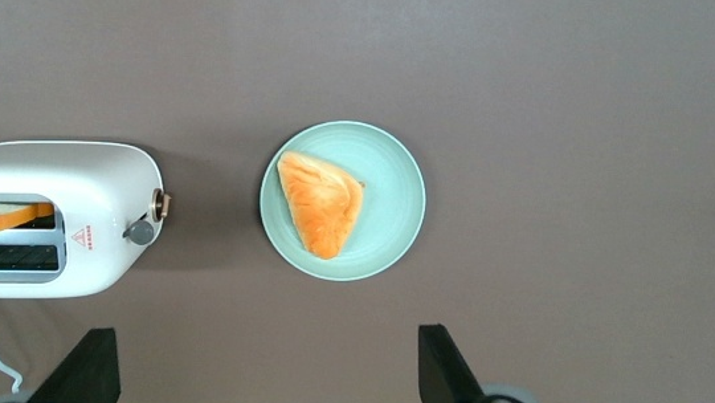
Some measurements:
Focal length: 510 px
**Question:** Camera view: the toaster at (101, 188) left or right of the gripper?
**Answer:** The answer is left.

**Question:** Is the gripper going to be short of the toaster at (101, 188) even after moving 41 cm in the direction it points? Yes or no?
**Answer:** No.

